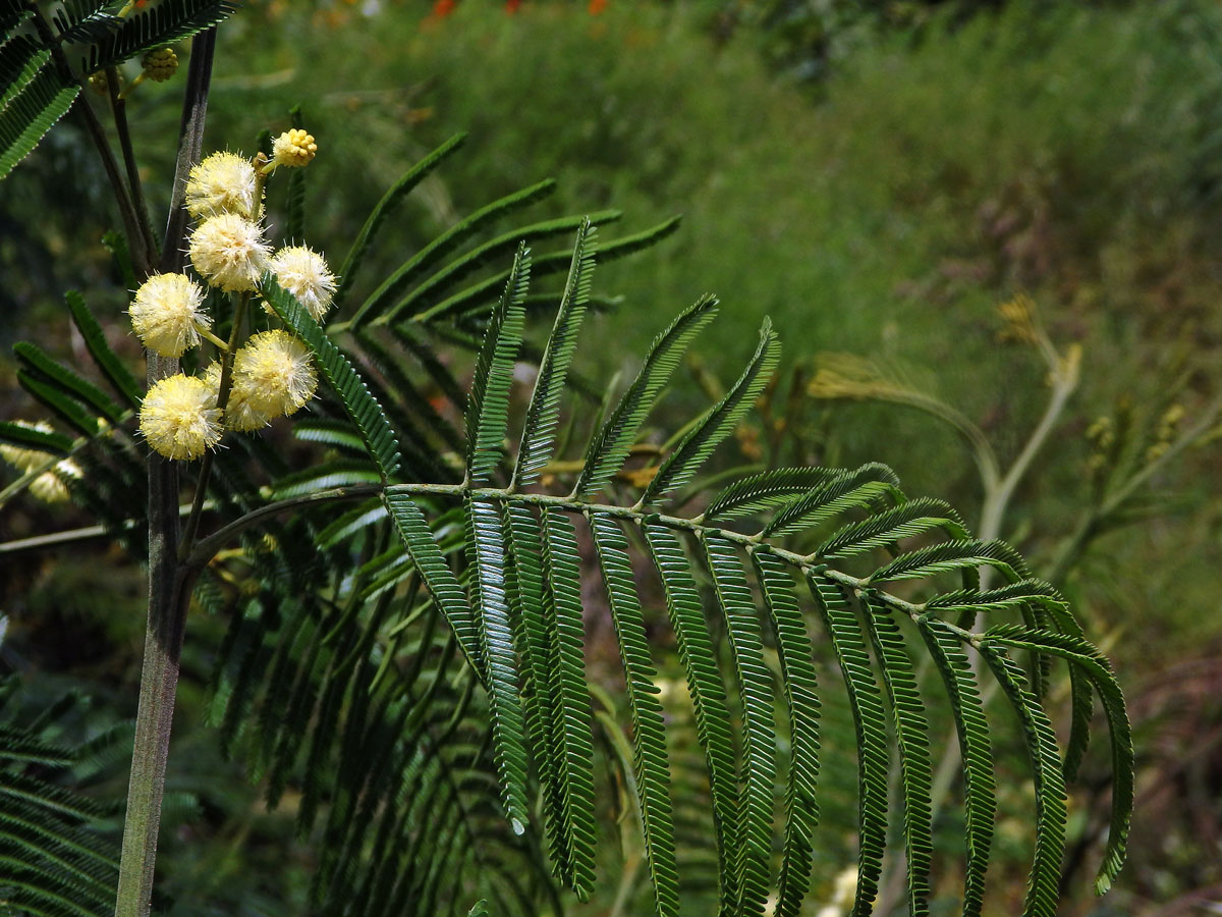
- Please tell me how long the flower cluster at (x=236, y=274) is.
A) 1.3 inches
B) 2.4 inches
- A
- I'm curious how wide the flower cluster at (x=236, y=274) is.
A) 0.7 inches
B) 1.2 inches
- A
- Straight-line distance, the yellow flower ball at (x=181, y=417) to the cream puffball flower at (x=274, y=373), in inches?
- 0.4 inches
